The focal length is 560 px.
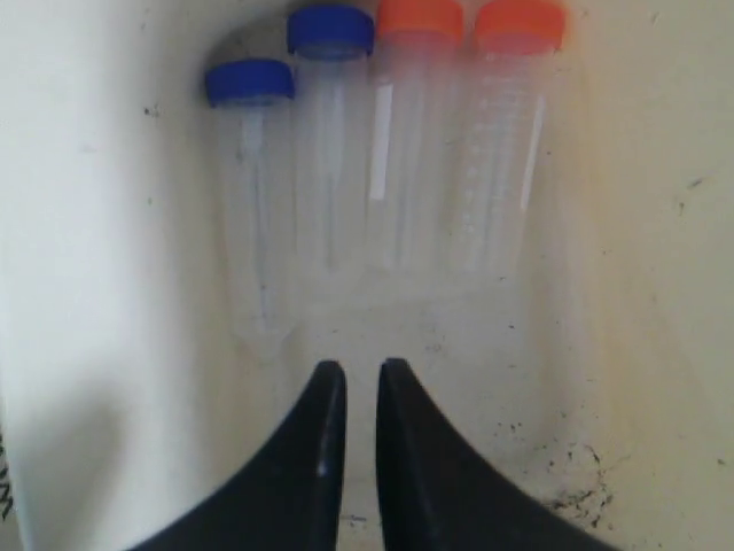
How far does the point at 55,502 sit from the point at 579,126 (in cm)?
21.9

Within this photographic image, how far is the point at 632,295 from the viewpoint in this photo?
22.2 cm

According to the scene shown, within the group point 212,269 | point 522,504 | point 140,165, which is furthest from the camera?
point 212,269

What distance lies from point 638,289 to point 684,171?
5.6cm

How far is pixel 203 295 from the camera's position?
0.219 metres

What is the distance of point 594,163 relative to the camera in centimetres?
23.2

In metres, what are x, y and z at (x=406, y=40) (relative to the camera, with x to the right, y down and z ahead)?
(0.016, -0.084, 0.225)

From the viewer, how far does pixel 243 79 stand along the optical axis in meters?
0.213

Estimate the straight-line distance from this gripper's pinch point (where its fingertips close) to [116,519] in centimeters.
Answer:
7.4

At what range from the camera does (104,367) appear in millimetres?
144

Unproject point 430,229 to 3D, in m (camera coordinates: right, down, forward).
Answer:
(0.029, -0.010, 0.248)

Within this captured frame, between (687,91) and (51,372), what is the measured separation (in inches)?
7.25

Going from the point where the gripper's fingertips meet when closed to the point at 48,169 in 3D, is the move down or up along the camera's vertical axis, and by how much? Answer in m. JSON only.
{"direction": "up", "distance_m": 0.051}

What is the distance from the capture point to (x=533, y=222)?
246mm

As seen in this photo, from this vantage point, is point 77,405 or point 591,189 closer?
point 77,405

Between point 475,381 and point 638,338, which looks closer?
point 638,338

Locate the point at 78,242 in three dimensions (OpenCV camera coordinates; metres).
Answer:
(-0.069, -0.002, 0.138)

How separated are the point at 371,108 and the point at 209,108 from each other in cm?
6.7

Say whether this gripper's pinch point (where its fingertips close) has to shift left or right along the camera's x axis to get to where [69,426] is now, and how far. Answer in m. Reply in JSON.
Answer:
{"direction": "left", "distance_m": 0.066}

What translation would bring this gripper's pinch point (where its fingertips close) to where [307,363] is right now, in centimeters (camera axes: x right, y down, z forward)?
(-2.5, 1.8, 13.3)

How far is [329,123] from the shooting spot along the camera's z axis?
0.802 feet

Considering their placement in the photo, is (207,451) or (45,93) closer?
(45,93)

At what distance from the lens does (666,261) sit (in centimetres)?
19.4

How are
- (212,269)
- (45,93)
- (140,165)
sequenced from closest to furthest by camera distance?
1. (45,93)
2. (140,165)
3. (212,269)

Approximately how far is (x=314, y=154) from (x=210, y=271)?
67 mm

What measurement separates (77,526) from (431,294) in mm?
161

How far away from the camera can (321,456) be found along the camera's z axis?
0.080 m
